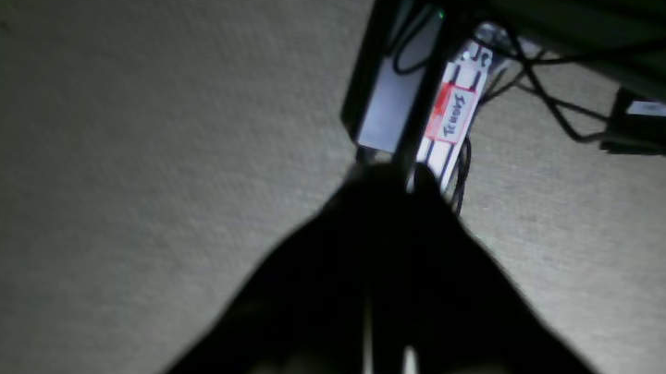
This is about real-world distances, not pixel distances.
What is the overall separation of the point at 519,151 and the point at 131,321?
2.334 feet

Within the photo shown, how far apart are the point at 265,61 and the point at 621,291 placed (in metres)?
0.77

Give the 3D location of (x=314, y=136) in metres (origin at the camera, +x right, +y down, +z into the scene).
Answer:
(-0.026, -0.076, 0.800)

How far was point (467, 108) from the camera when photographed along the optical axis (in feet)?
2.02

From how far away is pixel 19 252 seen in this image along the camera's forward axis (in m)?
0.83

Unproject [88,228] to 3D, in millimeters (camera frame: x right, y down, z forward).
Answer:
(-373, 68, 821)

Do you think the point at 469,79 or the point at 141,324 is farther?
the point at 141,324

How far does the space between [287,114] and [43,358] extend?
604 mm

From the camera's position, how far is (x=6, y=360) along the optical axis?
2.937 ft

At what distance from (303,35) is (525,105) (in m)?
0.34

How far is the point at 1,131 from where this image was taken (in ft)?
2.50

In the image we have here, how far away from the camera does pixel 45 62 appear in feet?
2.42

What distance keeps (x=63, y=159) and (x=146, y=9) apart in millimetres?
249

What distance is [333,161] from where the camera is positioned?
2.683 ft

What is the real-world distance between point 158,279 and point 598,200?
2.493 ft

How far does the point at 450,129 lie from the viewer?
2.056 ft

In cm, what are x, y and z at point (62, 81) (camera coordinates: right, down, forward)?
(-36.0, -13.8, 74.6)

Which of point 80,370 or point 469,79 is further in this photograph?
point 80,370

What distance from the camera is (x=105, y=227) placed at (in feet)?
2.70

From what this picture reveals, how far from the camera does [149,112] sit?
770 mm
